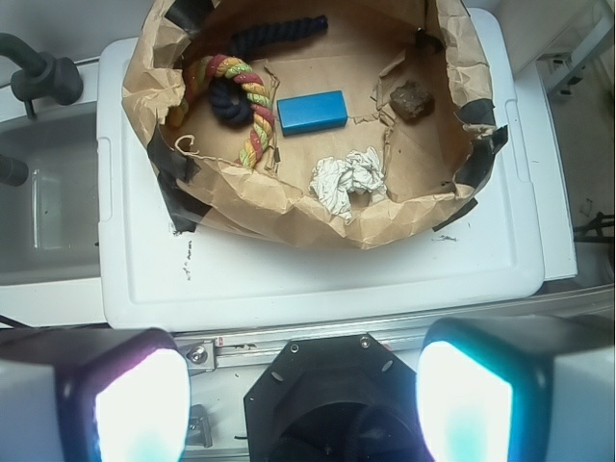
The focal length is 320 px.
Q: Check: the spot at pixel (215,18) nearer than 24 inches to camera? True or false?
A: true
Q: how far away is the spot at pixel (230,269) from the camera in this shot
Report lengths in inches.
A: 11.6
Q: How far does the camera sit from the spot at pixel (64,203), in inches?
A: 12.5
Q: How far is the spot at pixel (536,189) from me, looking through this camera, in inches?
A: 11.6
